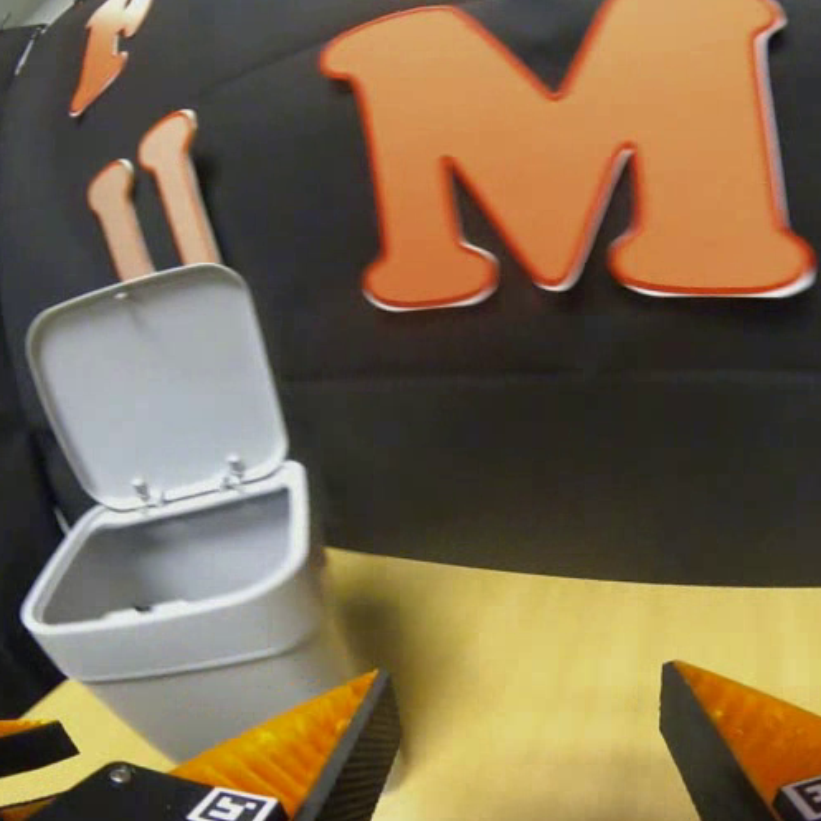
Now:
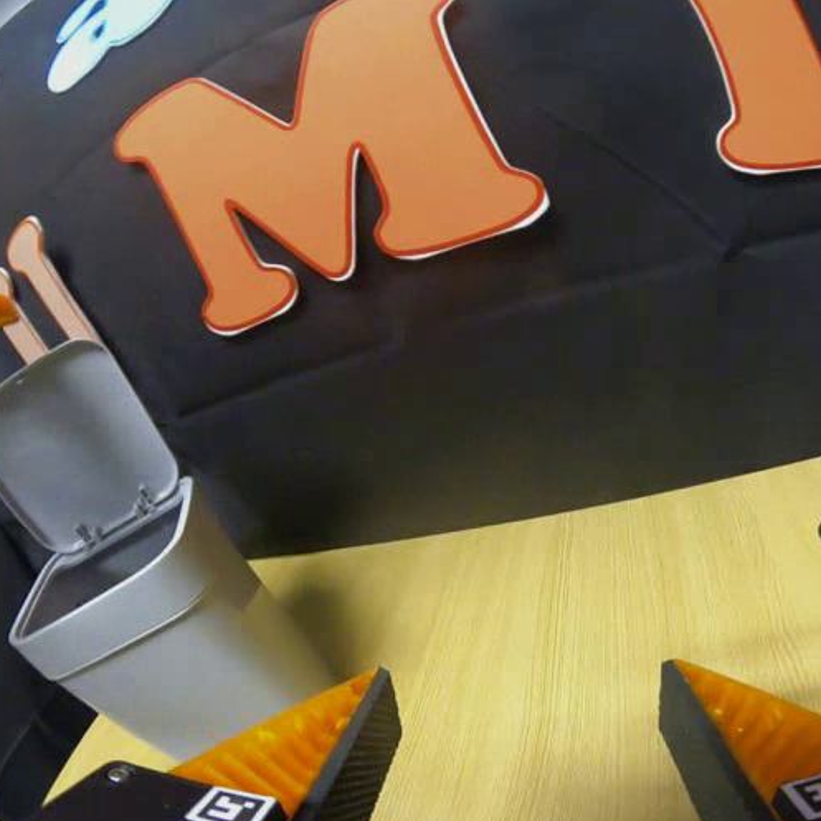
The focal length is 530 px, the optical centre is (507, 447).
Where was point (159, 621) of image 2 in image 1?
[243, 653]
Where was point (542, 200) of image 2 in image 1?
[805, 275]
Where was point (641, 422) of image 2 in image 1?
[790, 516]
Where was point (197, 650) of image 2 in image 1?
[275, 683]
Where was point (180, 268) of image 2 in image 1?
[356, 217]
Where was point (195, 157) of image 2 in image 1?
[423, 96]
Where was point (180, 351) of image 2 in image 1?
[319, 310]
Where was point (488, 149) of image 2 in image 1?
[769, 200]
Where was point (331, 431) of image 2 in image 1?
[463, 446]
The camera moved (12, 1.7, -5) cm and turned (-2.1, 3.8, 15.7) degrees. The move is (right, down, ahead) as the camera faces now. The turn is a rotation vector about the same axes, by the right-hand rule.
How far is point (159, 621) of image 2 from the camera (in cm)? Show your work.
In image 1: (243, 653)
Lens distortion: too large to triangulate
Depth ~ 29.7 cm
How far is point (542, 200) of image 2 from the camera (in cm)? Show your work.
In image 1: (805, 275)
Lens distortion: too large to triangulate
Depth ~ 39.2 cm
